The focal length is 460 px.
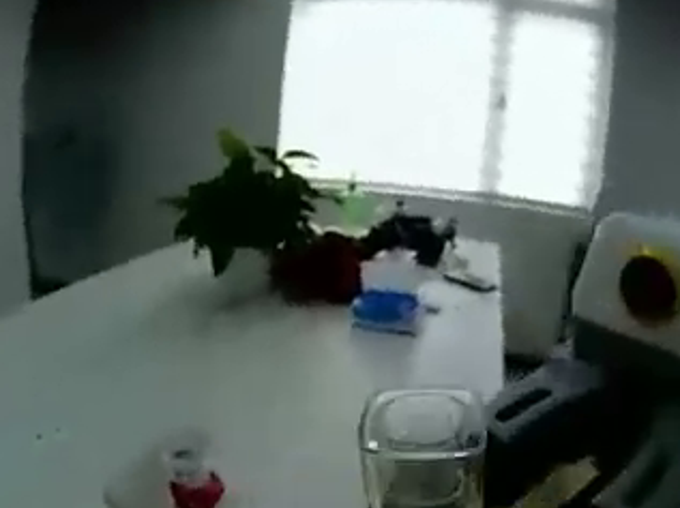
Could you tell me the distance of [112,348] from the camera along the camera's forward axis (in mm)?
779

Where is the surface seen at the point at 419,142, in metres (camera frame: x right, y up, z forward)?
(0.391, 0.576, 2.254)

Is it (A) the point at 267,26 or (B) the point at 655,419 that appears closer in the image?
(B) the point at 655,419

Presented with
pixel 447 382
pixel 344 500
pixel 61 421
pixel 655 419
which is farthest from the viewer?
pixel 447 382

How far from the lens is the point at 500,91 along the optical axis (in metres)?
2.074

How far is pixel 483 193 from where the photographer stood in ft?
7.275

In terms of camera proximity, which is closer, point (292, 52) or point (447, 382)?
point (447, 382)

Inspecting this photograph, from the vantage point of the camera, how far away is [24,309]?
96.3cm

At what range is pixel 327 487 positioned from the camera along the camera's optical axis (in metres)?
0.458

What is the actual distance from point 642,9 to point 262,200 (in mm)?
2139

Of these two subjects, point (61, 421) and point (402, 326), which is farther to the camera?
point (402, 326)

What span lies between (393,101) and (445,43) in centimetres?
40.8

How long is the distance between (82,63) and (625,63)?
3294mm

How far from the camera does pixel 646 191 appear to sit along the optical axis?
1.881m

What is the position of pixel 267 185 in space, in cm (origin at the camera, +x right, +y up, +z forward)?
(-16.7, 15.9, 102.7)

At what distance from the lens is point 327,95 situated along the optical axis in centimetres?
231.5

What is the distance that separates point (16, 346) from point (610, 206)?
237.9cm

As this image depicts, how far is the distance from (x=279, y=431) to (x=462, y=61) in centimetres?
207.4

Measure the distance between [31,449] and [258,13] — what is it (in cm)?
242.3

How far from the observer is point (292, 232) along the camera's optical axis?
3.473 feet

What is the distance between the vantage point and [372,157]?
233.3 cm

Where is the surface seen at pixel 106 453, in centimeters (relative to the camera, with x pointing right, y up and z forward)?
(-31.0, -23.9, 48.8)

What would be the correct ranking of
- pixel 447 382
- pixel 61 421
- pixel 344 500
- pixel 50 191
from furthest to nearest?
1. pixel 50 191
2. pixel 447 382
3. pixel 61 421
4. pixel 344 500
